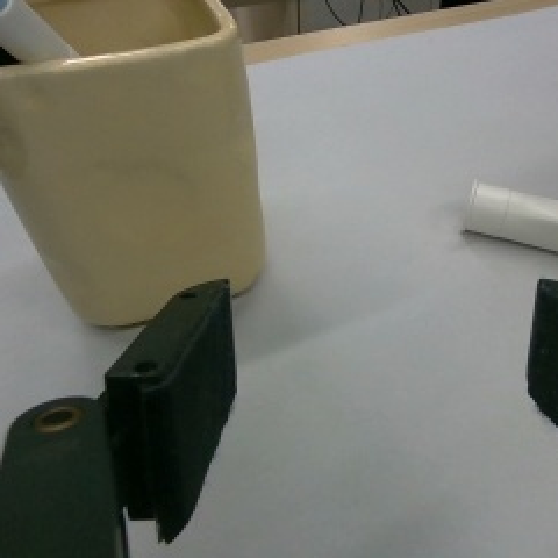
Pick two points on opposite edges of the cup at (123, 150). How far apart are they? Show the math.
True span: about 8.1 cm
Endpoints: (4, 187), (249, 113)
Span in pixels = sqrt((249 - 4)^2 + (187 - 113)^2) = 256 px
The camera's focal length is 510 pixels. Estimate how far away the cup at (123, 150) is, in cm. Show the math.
Depth = focal length * true span / span in pixels = 510 * 8.1 / 256 = 16.1 cm
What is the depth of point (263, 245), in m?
0.220
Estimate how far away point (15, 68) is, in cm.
13.2
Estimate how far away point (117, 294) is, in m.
0.192
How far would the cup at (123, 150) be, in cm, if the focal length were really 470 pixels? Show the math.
Depth = focal length * true span / span in pixels = 470 * 8.1 / 256 = 14.9 cm
